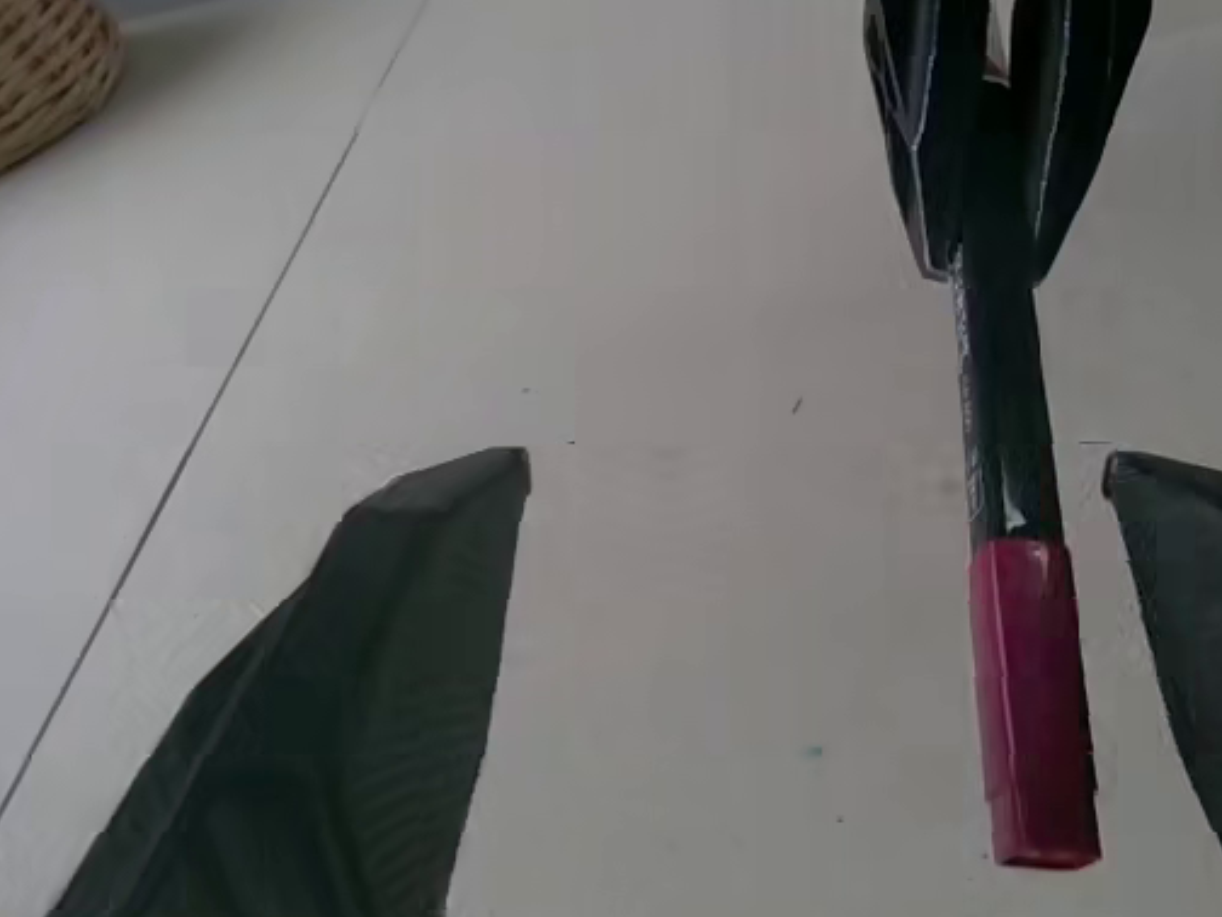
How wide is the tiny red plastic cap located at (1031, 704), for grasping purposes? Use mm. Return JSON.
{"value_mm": 11}
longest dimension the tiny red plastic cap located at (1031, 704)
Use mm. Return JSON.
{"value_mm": 33}
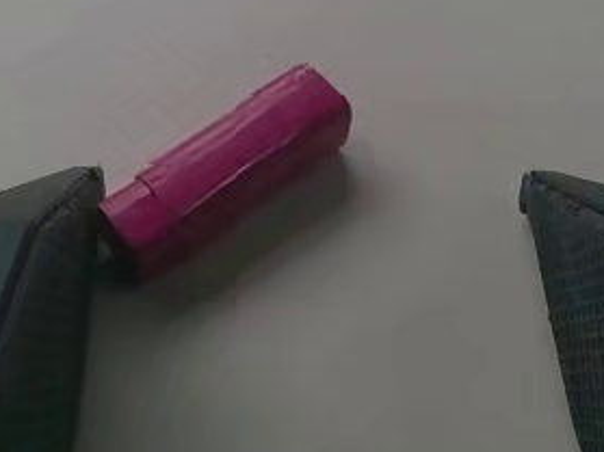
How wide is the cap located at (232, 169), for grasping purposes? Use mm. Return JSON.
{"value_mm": 11}
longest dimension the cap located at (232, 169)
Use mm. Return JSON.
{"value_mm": 32}
